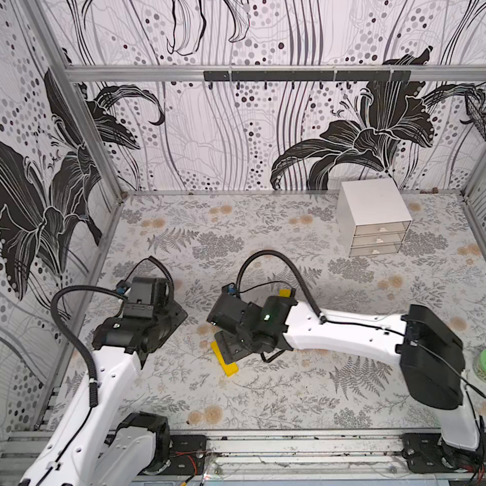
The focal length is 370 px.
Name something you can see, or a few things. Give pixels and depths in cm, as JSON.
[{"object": "white mini drawer cabinet", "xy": [374, 218], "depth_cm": 97.8}]
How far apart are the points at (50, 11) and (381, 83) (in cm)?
81.5
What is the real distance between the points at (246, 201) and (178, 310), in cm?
54.3
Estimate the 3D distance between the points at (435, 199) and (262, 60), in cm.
71.3
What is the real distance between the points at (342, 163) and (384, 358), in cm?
80.3
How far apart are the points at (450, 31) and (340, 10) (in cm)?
27.3
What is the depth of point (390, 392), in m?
0.833
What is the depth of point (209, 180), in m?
1.238
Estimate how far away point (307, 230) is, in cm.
113.7
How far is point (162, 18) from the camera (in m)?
0.853
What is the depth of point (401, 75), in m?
0.916
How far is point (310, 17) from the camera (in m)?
0.858
